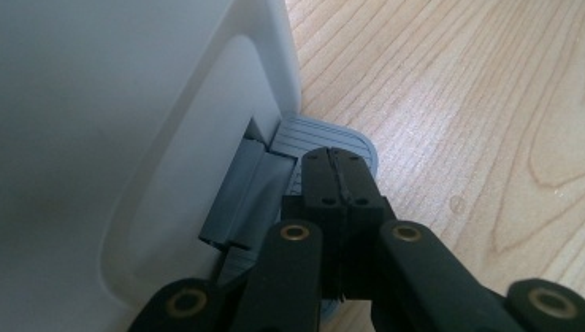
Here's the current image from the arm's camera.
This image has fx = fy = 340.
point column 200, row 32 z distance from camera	6.1 cm
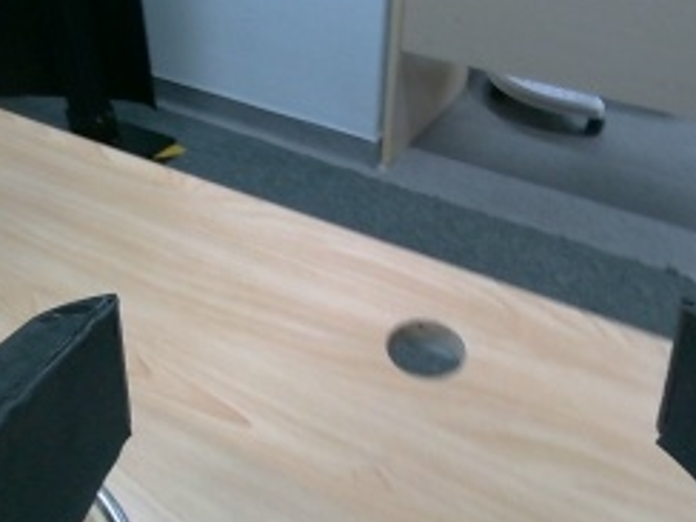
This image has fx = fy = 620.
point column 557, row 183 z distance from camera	167.7 cm
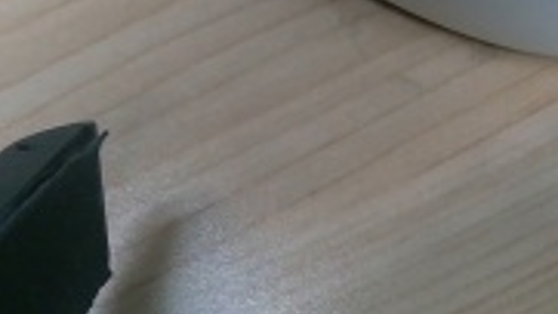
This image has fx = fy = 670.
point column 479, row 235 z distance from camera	11.4 cm
